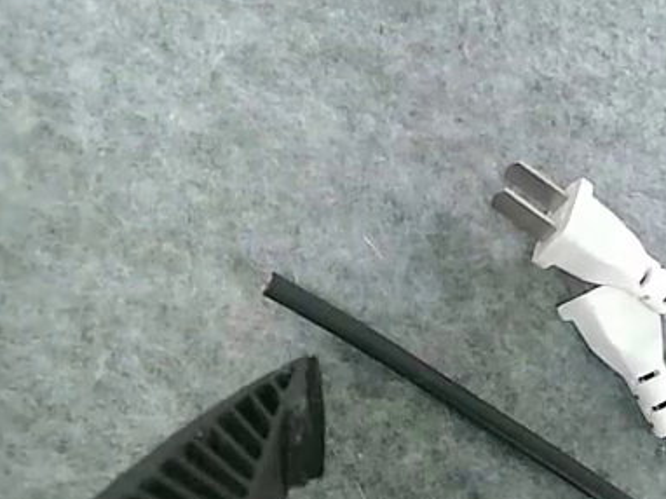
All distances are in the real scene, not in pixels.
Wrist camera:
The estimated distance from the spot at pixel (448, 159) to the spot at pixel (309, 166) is 3.4 cm.
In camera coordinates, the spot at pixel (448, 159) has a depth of 18.5 cm.
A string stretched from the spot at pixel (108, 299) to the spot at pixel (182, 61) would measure 5.6 cm.
